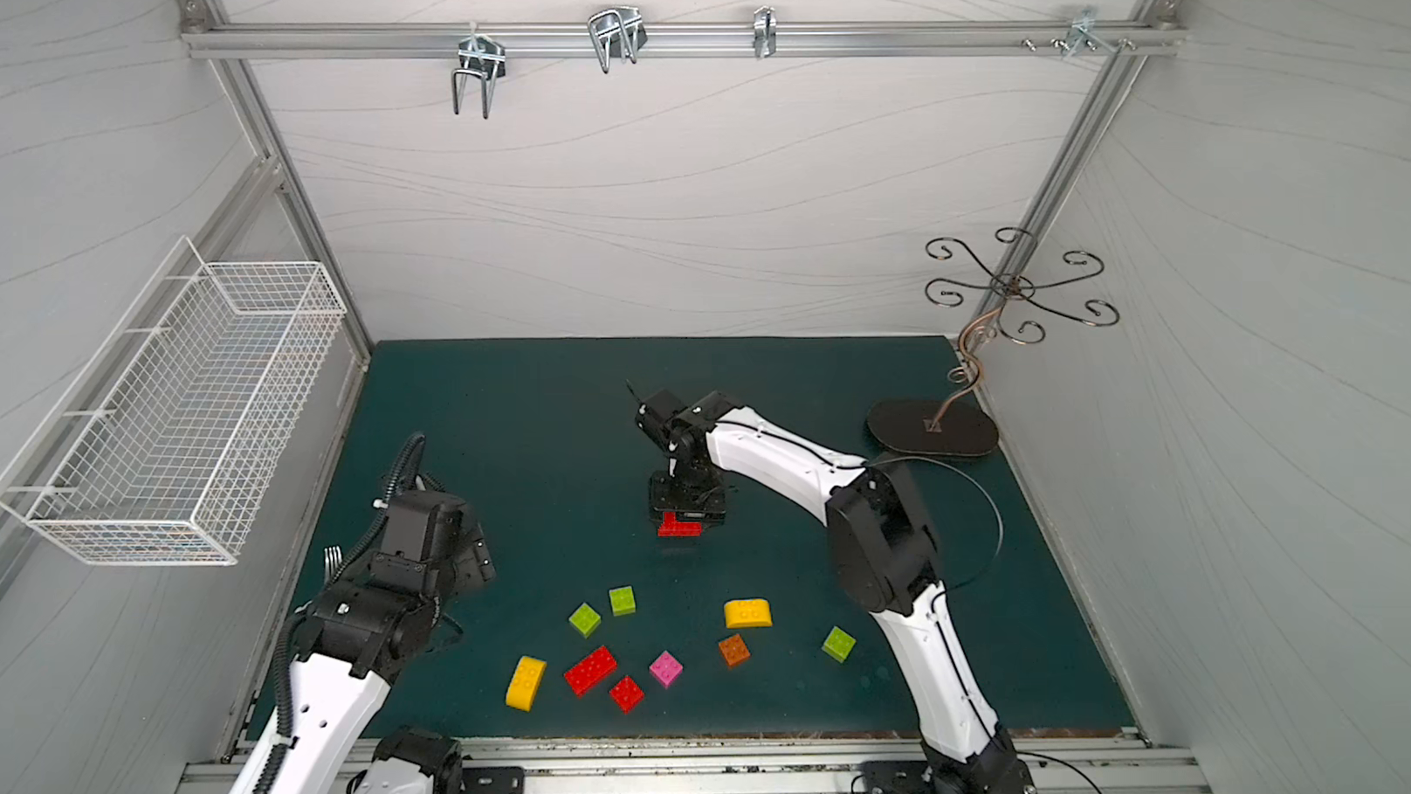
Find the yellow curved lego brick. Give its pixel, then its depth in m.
(739, 612), 0.887 m
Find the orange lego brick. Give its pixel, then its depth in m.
(734, 649), 0.853 m
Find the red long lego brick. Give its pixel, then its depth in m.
(587, 675), 0.826 m
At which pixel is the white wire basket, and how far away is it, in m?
(168, 438), 0.699 m
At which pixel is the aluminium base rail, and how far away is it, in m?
(701, 791), 0.763 m
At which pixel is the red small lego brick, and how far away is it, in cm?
(627, 693), 81.3 cm
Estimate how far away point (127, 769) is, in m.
0.687
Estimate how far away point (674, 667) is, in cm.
84.1
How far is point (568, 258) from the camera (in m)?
1.133
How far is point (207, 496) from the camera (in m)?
0.564
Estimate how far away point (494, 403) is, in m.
1.137
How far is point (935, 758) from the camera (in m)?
0.677
